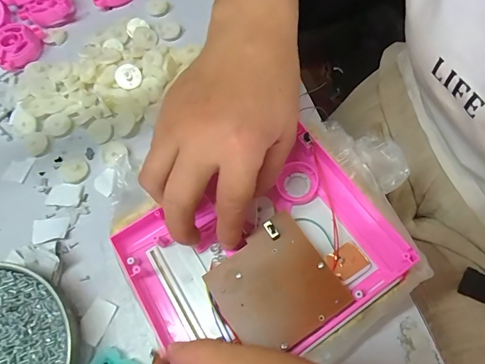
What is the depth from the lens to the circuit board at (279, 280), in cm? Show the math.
Edges: (247, 238), (318, 329)
True span parallel to the image plane ≈ 7.5 cm
Apparent span = √((318 - 247)² + (329 - 238)²) = 115 px
Focal length ≈ 370 px
Distance = focal length · true span / apparent span = 370 · 7.5 / 115 = 24.1 cm
